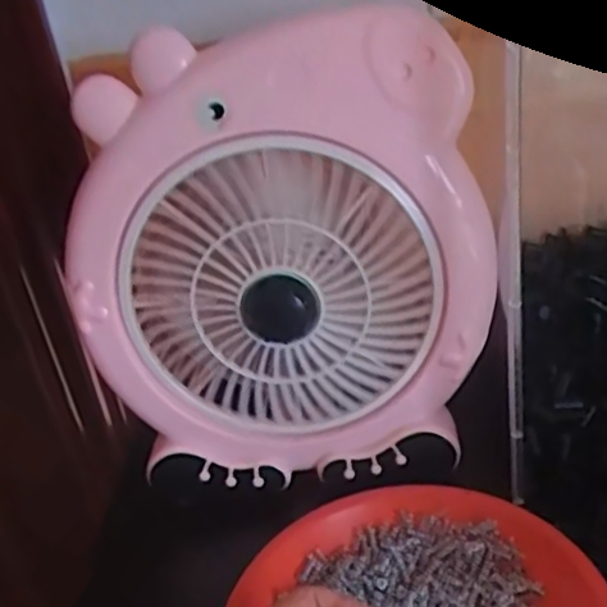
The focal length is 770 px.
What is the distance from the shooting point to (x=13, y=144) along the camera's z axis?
530mm

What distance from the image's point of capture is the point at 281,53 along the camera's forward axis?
1.286 ft

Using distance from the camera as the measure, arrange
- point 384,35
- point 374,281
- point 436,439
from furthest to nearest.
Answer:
point 436,439, point 374,281, point 384,35

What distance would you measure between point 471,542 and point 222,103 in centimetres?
27.5

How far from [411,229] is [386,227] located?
1.4cm

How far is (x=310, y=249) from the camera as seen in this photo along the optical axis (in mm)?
422

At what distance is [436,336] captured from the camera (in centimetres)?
44.8

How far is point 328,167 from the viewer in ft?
1.338

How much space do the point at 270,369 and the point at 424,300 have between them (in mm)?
100

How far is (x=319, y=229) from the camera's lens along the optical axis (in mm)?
416

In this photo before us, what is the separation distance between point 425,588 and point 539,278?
0.718 feet

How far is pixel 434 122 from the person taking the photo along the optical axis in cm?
40.0

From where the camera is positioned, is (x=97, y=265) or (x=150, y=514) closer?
(x=97, y=265)

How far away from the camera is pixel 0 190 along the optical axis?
52.5 centimetres

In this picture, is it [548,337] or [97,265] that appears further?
[548,337]

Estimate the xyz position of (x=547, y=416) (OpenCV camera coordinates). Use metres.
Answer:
(0.147, 0.068, 0.454)

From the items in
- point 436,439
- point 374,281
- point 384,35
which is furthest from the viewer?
point 436,439

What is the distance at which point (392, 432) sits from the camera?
1.545ft

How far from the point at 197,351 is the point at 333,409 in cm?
9.3

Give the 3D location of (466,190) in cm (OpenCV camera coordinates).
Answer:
(9.0, -6.2, 42.3)

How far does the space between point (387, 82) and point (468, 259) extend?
4.20 inches

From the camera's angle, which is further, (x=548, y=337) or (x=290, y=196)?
(x=548, y=337)

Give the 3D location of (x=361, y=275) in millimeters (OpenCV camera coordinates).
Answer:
(33, -15, 429)
